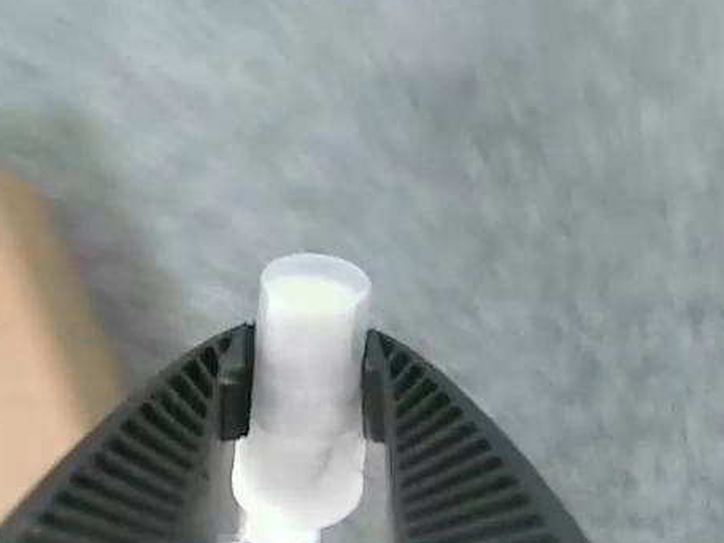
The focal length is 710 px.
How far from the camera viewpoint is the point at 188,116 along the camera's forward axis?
28.2 centimetres

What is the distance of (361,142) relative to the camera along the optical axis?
0.28 metres

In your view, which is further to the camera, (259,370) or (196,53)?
(196,53)

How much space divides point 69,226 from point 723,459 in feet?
0.83

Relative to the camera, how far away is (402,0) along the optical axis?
11.03 inches

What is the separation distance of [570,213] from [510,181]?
0.080 ft

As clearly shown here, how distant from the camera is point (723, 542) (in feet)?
0.82

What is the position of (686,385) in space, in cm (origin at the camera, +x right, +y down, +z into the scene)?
(11.3, 3.9, 25.5)

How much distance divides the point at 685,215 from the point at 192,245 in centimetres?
18.2

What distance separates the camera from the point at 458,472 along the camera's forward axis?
0.319ft

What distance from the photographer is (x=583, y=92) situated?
0.864 ft

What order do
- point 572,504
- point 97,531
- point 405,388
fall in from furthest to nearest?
point 572,504 → point 405,388 → point 97,531

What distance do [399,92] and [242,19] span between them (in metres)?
0.07

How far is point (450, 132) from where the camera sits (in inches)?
10.69

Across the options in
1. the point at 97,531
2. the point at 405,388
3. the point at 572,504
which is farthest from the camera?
the point at 572,504

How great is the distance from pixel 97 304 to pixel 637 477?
0.676 ft

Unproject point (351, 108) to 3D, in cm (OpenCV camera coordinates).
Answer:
(-0.4, -6.4, 27.8)

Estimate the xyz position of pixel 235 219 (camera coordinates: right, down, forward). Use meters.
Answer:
(-0.049, -0.020, 0.276)

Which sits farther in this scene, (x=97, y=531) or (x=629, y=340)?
(x=629, y=340)

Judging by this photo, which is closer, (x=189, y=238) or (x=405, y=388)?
(x=405, y=388)

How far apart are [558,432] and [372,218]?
0.331 feet

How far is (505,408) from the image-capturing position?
0.26 metres

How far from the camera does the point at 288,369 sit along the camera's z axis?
0.407 feet
